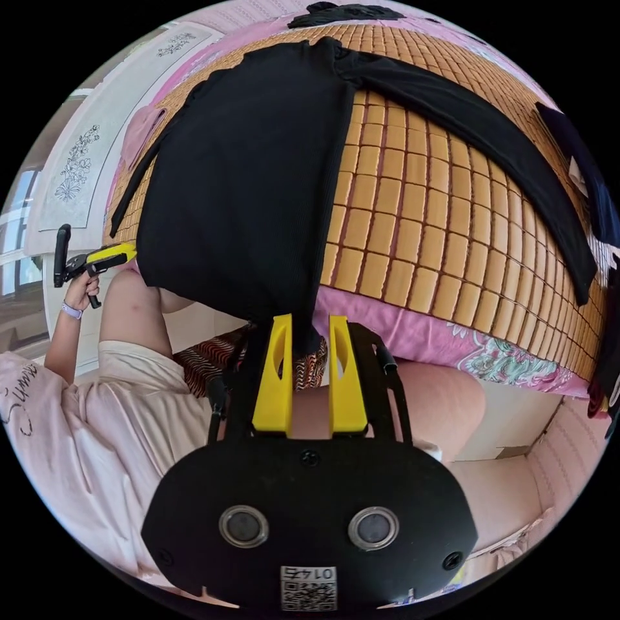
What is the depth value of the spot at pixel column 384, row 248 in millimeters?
Approximately 142 millimeters.
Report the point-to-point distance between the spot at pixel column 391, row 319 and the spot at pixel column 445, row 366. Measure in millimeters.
Approximately 98 millimeters.
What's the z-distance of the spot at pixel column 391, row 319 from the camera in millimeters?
Approximately 157 millimeters.
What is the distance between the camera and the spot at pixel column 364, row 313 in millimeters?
Approximately 165 millimeters.
